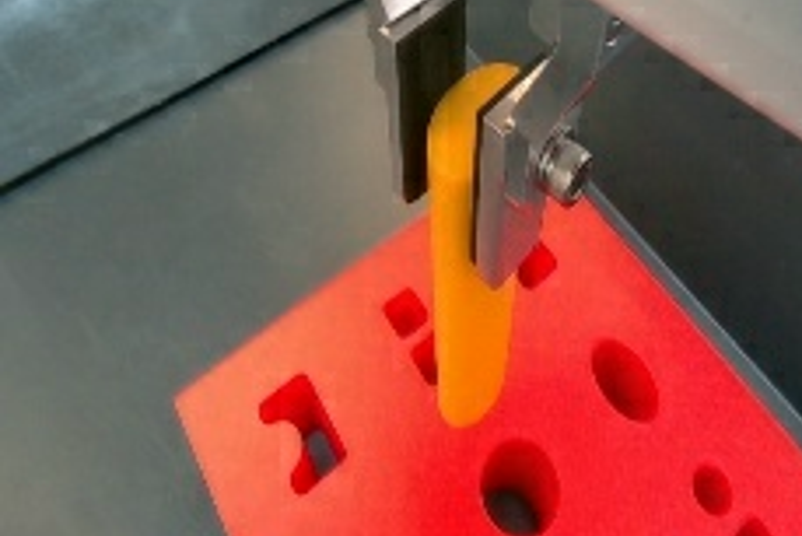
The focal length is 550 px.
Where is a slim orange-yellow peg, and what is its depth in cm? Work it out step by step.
Location: (471, 317)
Endpoints: (467, 422), (473, 72)
Span in pixels = √((473 - 467)² + (422 - 72)²) = 350 px
Physical span ≈ 11.1 cm
Depth = focal length · physical span / span in pixels = 550 · 11.1 / 350 = 17.4 cm
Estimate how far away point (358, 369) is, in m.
0.266
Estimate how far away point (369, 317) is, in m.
0.279
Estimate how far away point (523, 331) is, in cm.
27.7
